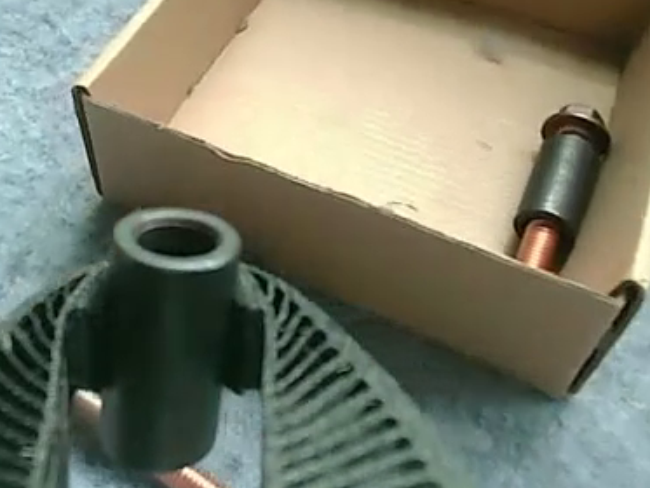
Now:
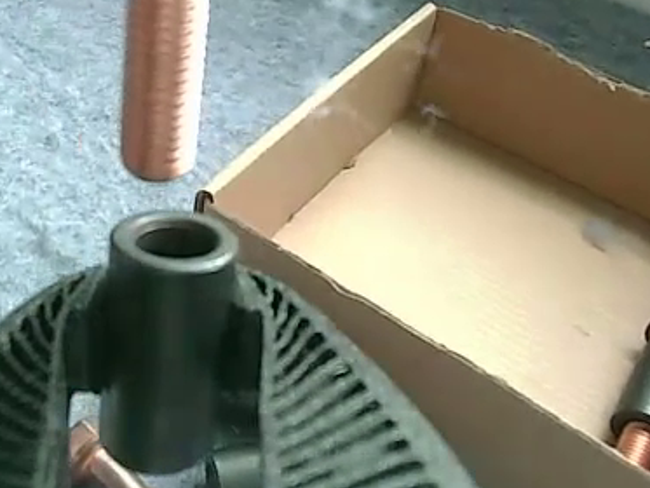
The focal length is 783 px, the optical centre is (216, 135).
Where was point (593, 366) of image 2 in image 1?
[493, 174]
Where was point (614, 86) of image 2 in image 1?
out of view
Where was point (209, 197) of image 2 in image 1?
[84, 91]
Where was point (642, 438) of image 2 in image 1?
[542, 234]
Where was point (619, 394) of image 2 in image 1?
[520, 196]
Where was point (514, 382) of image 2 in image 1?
[421, 204]
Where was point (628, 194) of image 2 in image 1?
[515, 1]
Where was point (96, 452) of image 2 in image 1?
hidden
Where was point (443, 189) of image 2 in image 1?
[338, 33]
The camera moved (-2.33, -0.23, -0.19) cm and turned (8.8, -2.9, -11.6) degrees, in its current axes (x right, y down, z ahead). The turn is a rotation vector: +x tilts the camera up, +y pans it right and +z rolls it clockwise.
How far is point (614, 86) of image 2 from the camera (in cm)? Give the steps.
In image 1: out of view, so can't triangulate
Estimated depth ≈ 28.8 cm
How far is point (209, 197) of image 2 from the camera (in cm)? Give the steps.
In image 1: (84, 91)
Lens distortion: small
Without the rotation = (84, 91) rotated by (-8.8, 2.9, 11.6) degrees = (124, 189)
Disparity in x = 124 − 209 = -85 px
Pixels from centre = 124 − 216 = -92 px
Depth = (focal length × move right − pixels from centre × move ahead) ÷ disparity = (783 × (-2.33) − (-92) × (-0.19)) ÷ (-85) = (-1824.39 − 17.48) ÷ (-85) = -1841.87 ÷ (-85) = 21.7 cm
